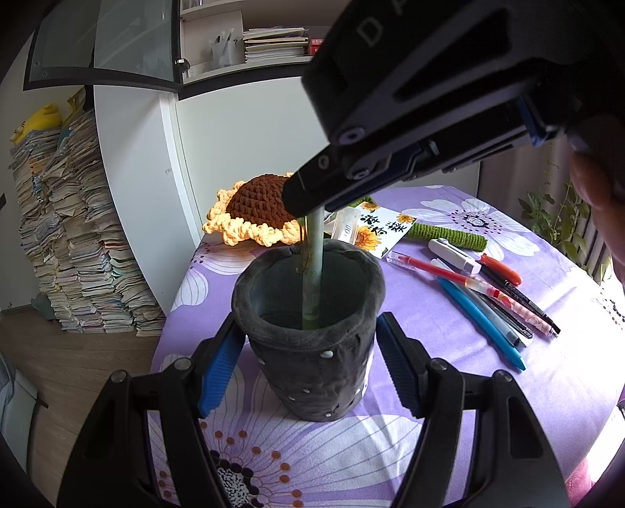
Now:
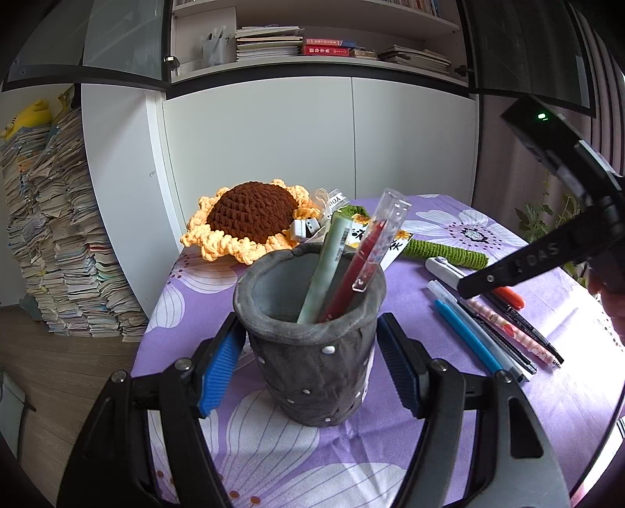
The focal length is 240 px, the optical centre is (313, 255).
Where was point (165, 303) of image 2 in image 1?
[189, 285]
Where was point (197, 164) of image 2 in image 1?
[211, 161]
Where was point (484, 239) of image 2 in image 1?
[485, 225]
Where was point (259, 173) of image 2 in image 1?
[271, 169]
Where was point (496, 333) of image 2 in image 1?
[494, 304]
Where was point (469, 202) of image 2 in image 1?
[475, 191]
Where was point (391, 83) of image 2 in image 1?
hidden
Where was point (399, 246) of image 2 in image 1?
[403, 229]
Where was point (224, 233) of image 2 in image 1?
[243, 220]
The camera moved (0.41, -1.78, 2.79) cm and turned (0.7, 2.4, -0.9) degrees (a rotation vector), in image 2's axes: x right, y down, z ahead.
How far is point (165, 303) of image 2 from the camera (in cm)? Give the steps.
In image 1: (189, 285)
Lens distortion: too large to triangulate
Depth by eye ≈ 23.8 cm
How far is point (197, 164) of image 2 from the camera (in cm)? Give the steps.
In image 1: (211, 161)
Lens distortion: too large to triangulate
Depth by eye ≈ 55.2 cm
